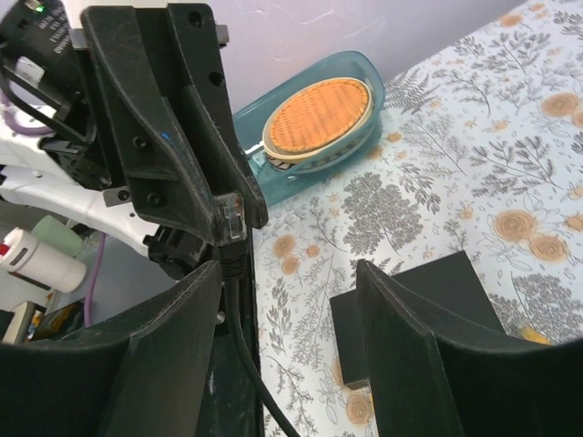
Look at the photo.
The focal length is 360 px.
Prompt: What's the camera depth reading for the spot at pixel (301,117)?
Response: 63.8 cm

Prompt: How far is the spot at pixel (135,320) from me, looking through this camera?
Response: 8.3 cm

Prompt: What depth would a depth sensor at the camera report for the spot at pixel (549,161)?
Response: 40.4 cm

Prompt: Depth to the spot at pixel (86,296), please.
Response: 75.2 cm

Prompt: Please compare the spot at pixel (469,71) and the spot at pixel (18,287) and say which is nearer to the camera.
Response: the spot at pixel (469,71)

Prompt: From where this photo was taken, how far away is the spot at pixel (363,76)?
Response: 61.2 cm

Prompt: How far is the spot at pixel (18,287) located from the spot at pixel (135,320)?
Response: 223.3 cm

